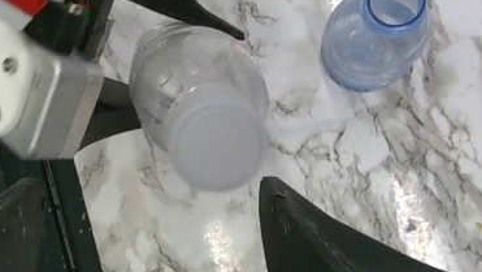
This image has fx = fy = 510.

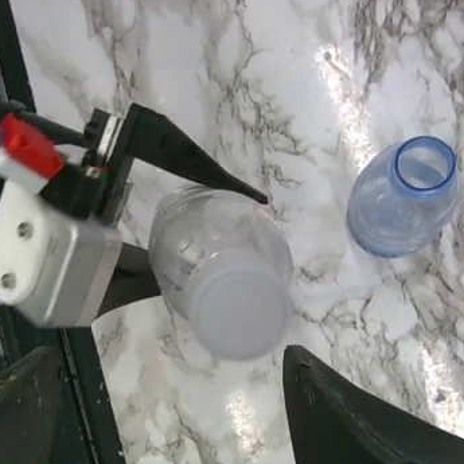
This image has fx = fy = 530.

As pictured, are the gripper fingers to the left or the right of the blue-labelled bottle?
left
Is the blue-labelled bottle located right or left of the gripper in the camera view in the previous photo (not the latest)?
right
